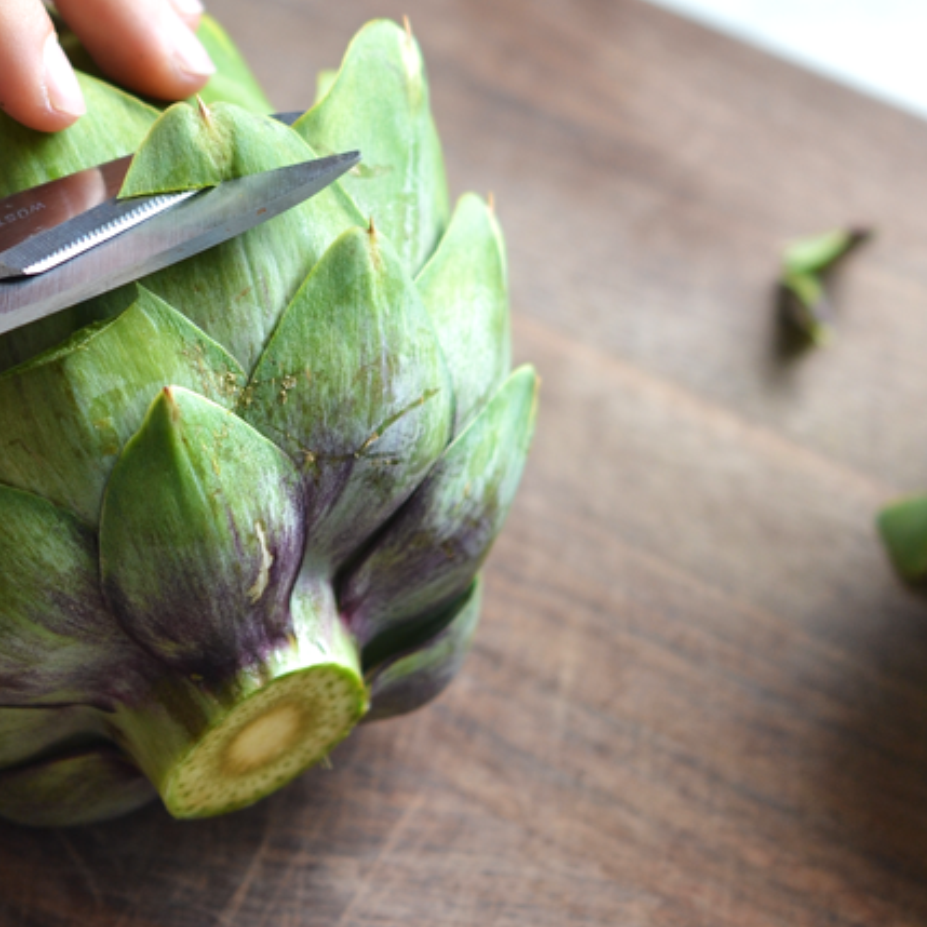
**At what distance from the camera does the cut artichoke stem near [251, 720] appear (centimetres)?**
36 centimetres from the camera.

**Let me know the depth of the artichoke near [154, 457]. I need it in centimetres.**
The depth is 34 centimetres.

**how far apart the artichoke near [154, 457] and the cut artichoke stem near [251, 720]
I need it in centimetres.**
4 centimetres or so.

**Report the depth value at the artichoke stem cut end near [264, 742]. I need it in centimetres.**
37 centimetres.

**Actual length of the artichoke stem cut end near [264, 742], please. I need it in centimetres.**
Maybe 3 centimetres.

